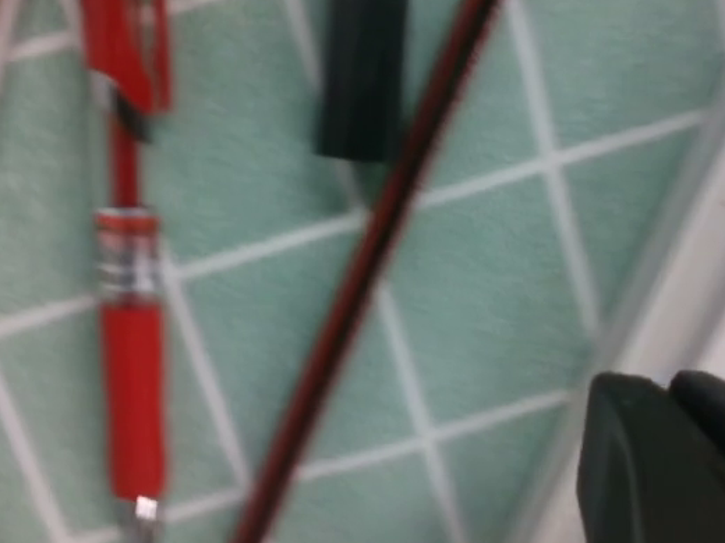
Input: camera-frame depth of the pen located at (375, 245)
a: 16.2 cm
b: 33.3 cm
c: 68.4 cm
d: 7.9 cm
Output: a
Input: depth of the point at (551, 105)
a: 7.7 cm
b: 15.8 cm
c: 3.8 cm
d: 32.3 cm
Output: b
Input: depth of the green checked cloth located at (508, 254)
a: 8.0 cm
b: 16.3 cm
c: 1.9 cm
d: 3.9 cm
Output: b
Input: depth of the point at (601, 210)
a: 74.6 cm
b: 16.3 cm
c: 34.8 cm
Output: b
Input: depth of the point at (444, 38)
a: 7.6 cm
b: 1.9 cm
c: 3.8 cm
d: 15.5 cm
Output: d
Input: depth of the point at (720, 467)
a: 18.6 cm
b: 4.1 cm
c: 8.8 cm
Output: c
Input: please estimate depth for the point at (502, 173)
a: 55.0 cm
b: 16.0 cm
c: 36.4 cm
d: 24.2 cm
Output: b
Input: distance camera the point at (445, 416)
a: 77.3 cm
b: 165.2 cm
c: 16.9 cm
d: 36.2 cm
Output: c
